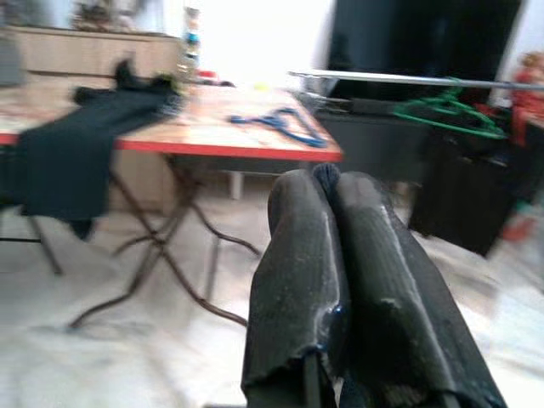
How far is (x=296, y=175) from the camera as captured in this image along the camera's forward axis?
0.090 metres

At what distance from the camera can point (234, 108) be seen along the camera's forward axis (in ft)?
3.292

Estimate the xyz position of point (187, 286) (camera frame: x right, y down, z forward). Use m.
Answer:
(-0.243, 0.242, 0.984)

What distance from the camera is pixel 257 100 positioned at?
1.146 metres

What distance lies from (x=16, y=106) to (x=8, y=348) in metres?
0.656

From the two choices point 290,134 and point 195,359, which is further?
point 195,359

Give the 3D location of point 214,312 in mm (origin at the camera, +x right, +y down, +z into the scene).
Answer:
(-169, 327, 1011)

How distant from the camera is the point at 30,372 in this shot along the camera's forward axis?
88.5cm

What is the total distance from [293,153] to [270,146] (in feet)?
0.165

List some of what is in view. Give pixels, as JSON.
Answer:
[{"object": "clothes rack rail", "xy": [399, 78]}]

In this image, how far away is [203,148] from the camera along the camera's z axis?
27.88 inches

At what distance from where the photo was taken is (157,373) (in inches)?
36.44

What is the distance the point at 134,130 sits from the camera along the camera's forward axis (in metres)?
0.727

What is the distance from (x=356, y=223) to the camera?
0.228ft

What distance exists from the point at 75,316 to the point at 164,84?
2.575 feet

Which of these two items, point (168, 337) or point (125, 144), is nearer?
point (125, 144)

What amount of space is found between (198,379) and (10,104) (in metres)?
0.869
